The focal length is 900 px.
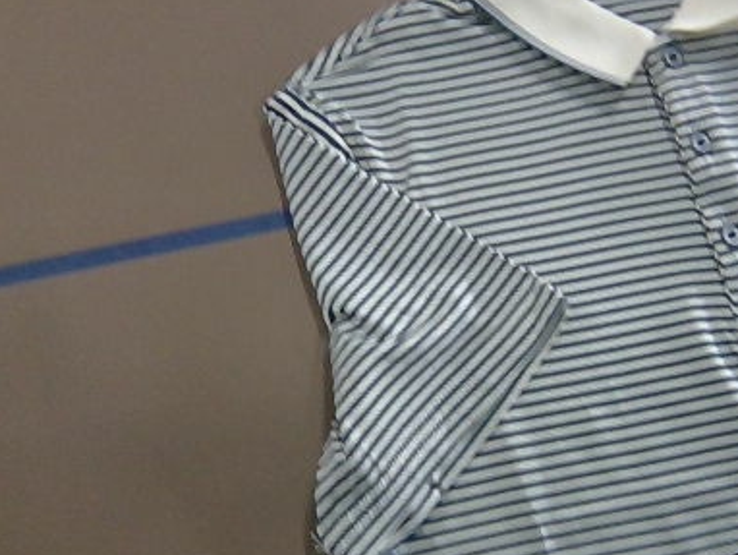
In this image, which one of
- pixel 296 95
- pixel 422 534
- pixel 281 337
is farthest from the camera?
pixel 296 95

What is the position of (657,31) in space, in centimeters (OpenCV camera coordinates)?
(15.8, -13.4, 48.9)

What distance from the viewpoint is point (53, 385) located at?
0.447 metres

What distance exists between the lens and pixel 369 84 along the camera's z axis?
487 mm

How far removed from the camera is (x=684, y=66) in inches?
19.02

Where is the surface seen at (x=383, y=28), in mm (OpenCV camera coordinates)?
(8, -134, 493)

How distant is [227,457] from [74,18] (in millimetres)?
250

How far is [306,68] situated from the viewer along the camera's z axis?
489mm

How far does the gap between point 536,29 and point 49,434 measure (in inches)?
12.70

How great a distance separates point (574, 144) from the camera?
476 millimetres

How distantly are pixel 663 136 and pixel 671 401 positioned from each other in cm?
14.2

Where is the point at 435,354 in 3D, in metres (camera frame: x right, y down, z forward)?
(0.033, 0.038, 0.443)

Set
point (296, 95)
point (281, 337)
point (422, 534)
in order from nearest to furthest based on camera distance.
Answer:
point (422, 534), point (281, 337), point (296, 95)

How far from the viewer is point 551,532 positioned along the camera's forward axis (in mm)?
420

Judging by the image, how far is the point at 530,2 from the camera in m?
0.483

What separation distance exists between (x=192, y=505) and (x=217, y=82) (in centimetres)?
22.0

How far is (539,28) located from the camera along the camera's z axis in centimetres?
48.3

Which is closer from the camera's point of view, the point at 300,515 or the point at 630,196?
the point at 300,515

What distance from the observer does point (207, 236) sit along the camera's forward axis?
0.466 metres

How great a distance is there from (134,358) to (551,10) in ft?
0.927

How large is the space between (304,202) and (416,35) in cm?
11.2

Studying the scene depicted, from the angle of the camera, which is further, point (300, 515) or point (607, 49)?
point (607, 49)

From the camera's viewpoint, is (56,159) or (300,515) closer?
(300,515)
